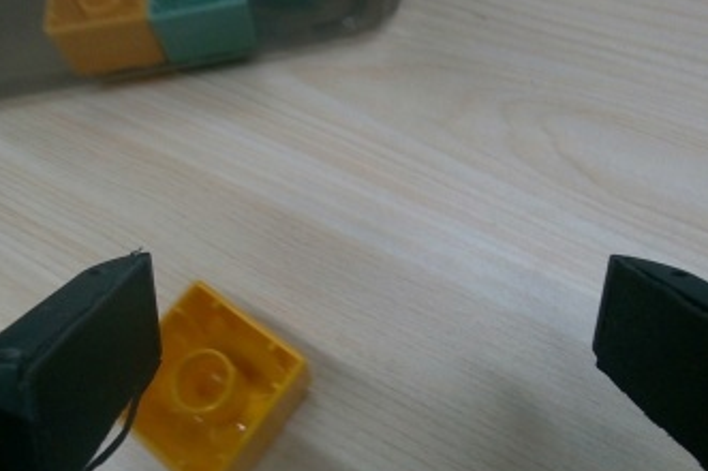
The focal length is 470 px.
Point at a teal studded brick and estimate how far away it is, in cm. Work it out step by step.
Position in the image: (199, 16)
Edges: (150, 22), (251, 22)
Apparent size = 251 - 150 = 101 px
Actual size: about 3.2 cm
Distance = focal length * actual size / apparent size = 470 * 3.2 / 101 = 14.9 cm
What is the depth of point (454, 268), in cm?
12.8
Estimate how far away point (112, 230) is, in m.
0.139
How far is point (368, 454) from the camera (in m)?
0.107
